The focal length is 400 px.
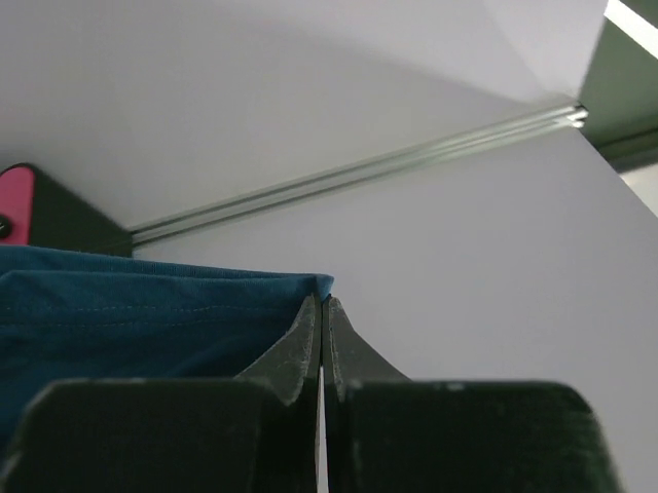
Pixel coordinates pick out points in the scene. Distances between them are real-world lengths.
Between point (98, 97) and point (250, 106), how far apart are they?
0.182 m

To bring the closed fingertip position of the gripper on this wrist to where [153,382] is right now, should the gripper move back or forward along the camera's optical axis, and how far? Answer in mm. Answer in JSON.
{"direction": "back", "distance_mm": 115}

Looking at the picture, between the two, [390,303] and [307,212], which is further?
[307,212]

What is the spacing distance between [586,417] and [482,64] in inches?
24.47

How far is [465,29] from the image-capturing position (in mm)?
511

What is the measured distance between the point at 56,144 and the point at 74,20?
0.174 metres

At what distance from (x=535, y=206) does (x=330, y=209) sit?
0.301m

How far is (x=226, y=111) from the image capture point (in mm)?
530

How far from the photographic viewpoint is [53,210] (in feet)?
1.608

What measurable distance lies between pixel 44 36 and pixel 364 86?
371 millimetres

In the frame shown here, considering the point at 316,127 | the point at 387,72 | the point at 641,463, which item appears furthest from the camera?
the point at 316,127

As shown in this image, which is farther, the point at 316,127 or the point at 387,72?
the point at 316,127

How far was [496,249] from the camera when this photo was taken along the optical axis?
551 mm

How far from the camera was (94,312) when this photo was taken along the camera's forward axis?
0.181 meters

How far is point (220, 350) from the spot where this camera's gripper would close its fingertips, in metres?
0.062

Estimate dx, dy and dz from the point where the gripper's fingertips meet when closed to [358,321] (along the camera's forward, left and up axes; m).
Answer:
(0.383, -0.043, -0.078)

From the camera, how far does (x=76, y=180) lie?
1.871 feet

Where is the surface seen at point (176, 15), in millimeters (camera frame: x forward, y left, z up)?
(427, 162, 249)

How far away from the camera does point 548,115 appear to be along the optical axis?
63.3 cm

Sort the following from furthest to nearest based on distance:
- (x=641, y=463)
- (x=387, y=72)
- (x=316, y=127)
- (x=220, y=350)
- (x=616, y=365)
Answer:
(x=316, y=127) → (x=387, y=72) → (x=616, y=365) → (x=641, y=463) → (x=220, y=350)

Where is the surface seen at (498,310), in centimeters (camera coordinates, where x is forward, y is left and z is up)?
(50.5, -21.6, -8.0)

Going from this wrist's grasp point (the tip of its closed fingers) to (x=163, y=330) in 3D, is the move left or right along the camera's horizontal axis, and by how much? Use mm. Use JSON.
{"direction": "left", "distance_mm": 72}

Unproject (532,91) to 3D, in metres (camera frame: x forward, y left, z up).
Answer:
(0.609, -0.314, 0.238)

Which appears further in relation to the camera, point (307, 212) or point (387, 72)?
point (307, 212)

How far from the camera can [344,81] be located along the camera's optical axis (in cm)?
53.4

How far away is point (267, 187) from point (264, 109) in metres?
0.142

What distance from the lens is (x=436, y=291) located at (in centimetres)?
53.5
